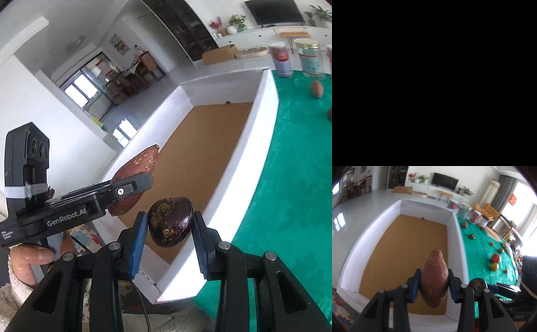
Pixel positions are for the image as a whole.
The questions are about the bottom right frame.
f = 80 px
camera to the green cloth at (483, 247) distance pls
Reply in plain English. Along the camera's viewing axis, the green cloth at (483, 247) is 439 millimetres out.
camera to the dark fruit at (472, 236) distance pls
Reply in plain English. Along the camera's viewing axis, the dark fruit at (472, 236) is 434 millimetres out.
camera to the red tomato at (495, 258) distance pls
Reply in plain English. Along the camera's viewing axis, the red tomato at (495, 258) is 347 millimetres out.
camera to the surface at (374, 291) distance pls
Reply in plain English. Along the camera's viewing axis, the surface at (374, 291) is 164 millimetres out.
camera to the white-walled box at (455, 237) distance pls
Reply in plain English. Along the camera's viewing axis, the white-walled box at (455, 237) is 284 millimetres out.
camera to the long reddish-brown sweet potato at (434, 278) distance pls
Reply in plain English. Along the camera's viewing axis, the long reddish-brown sweet potato at (434, 278) is 90 millimetres out.
